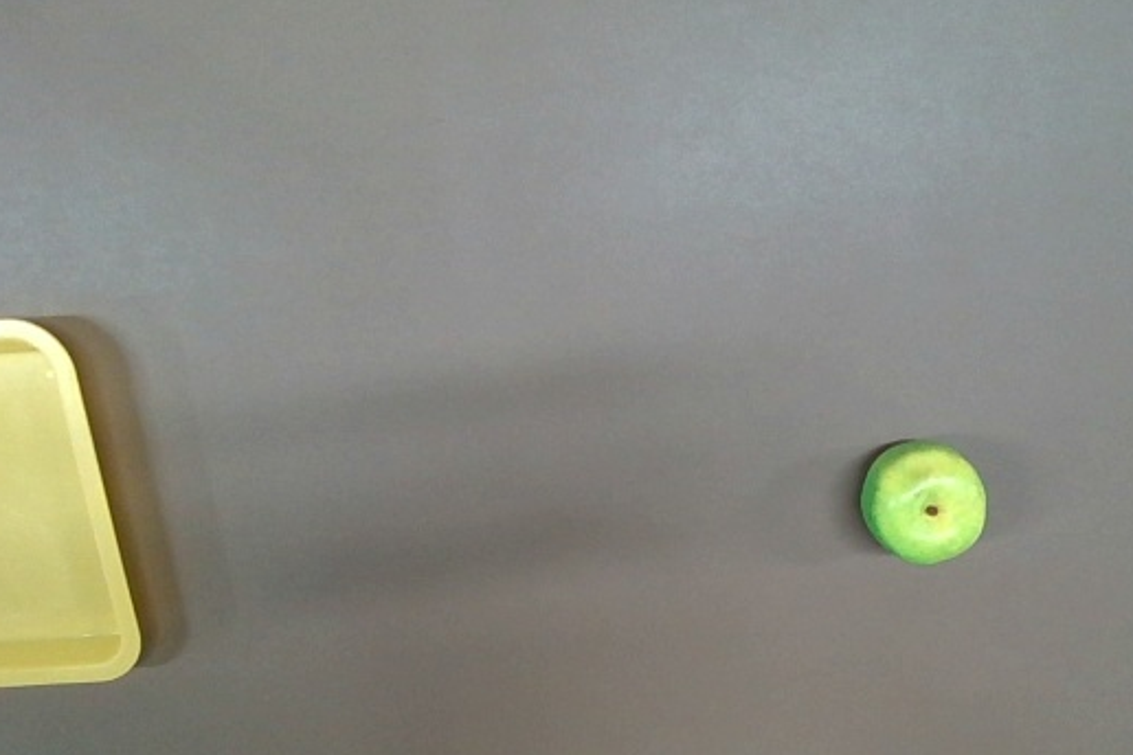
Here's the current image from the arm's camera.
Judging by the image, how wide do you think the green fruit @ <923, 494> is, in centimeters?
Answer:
About 7.7 centimeters across.
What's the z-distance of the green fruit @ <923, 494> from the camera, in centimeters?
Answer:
54.3 centimeters.
